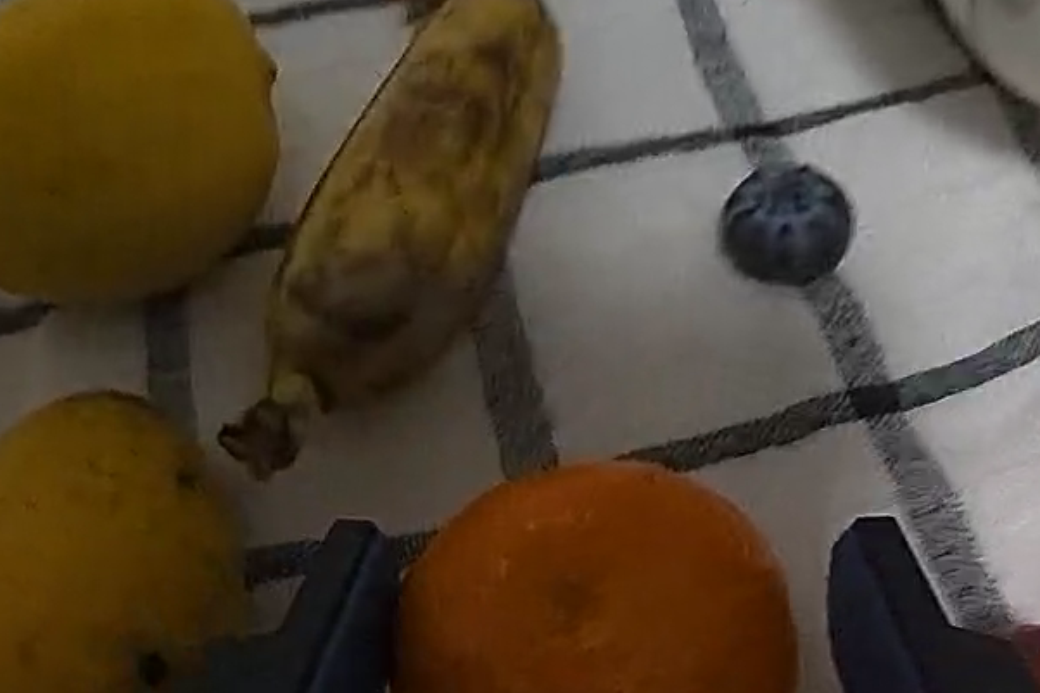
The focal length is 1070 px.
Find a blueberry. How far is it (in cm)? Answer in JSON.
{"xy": [785, 223], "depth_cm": 16.4}
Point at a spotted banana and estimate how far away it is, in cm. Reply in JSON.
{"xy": [415, 201], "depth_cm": 15.1}
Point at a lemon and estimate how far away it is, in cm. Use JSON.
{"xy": [95, 132], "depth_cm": 13.6}
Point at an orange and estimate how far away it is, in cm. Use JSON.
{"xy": [598, 674], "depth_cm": 9.9}
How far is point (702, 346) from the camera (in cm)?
16.4
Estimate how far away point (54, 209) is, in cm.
13.7
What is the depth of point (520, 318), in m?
0.167
